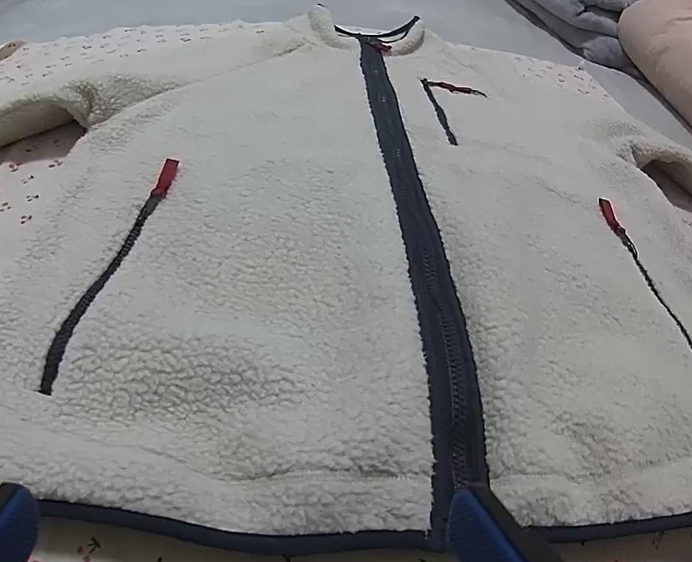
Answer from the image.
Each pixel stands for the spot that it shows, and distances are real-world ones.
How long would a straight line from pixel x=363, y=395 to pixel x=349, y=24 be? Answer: 63.0 centimetres.
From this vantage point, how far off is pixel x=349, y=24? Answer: 66.6 centimetres.
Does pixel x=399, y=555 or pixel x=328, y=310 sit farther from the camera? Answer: Pixel x=328, y=310.
